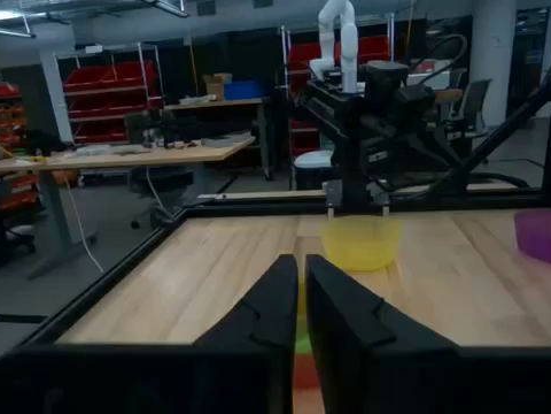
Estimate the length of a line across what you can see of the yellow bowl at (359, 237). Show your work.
Actual size ≈ 11.6 cm
Edges: (323, 243), (398, 243)
Apparent size = 398 - 323 = 75 px
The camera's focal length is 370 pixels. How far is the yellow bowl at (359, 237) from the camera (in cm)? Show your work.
Depth = focal length × actual size / apparent size = 370 × 11.6 / 75 = 57.2 cm
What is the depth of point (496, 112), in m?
4.685
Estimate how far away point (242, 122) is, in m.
4.440
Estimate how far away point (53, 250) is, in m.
3.077
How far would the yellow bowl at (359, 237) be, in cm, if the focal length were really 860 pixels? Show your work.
Depth = focal length × actual size / apparent size = 860 × 11.6 / 75 = 133.0 cm
